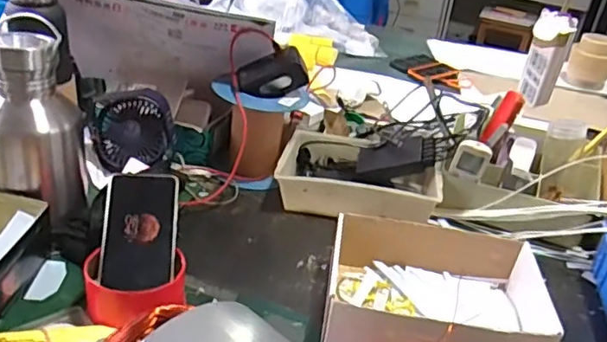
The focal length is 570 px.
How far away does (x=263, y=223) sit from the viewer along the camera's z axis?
0.84 meters

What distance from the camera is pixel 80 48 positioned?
95.1 centimetres

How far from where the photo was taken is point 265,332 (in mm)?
360

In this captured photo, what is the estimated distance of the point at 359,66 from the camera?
4.940ft

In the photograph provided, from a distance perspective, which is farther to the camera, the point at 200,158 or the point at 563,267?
the point at 200,158

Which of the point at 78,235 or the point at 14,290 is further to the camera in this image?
the point at 78,235

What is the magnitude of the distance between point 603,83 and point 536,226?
0.86 m

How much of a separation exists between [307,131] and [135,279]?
44.7cm

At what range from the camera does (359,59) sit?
152.3 cm

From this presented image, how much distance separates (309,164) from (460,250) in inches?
12.42

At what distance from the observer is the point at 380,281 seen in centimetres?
70.3

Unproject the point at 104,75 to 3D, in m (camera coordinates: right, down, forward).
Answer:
(-0.346, -0.165, 0.998)

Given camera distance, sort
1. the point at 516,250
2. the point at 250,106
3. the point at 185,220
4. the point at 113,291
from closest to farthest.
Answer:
the point at 113,291 < the point at 516,250 < the point at 185,220 < the point at 250,106

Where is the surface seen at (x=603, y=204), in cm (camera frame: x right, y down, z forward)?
(42.4, 4.8, 78.9)

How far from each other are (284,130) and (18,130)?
400mm

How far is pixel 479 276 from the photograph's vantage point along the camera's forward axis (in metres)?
0.73

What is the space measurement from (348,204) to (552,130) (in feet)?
1.10

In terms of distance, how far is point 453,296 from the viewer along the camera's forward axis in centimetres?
71.0

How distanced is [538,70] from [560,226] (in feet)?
1.00

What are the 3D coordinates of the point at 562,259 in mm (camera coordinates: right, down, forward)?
(378, 129, 814)

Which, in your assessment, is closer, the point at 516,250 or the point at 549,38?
the point at 516,250

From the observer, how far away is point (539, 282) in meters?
0.65

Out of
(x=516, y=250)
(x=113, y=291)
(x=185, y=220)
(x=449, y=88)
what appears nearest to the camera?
(x=113, y=291)
